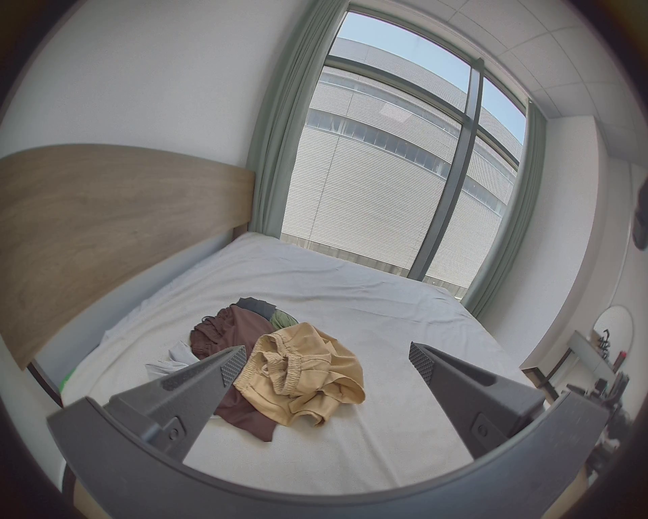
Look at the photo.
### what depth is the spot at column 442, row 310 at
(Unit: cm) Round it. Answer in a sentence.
The camera is separated from the spot at column 442, row 310 by 108 cm.

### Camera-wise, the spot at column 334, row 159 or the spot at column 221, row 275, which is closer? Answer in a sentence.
Between the spot at column 334, row 159 and the spot at column 221, row 275, the one that comes first in depth is the spot at column 221, row 275.

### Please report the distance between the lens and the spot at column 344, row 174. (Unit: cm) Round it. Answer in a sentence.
Relative to the camera, the spot at column 344, row 174 sits at a depth of 135 cm.

